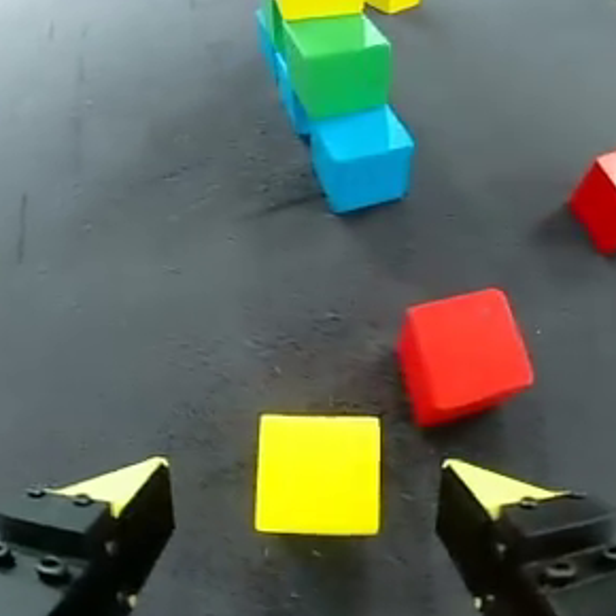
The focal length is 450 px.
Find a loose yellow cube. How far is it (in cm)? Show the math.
Pixel: (315, 472)
Endpoints: (255, 475), (379, 475)
Apparent span = 379 - 255 = 124 px
Actual span ≈ 3.1 cm
Distance from the camera = focal length × actual span / apparent span = 450 × 3.1 / 124 = 11.2 cm
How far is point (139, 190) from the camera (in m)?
0.19
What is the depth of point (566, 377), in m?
0.14
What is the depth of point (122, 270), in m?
0.17
